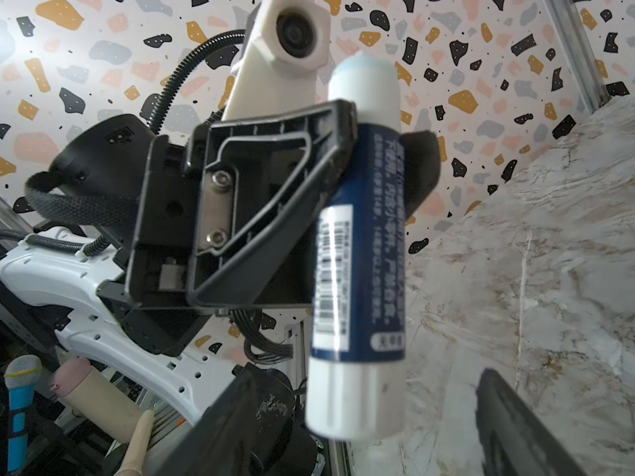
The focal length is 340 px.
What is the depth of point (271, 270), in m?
0.112
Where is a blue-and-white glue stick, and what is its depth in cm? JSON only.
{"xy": [355, 387], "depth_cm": 7.7}
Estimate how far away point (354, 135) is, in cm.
8.5
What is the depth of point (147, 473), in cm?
61.5
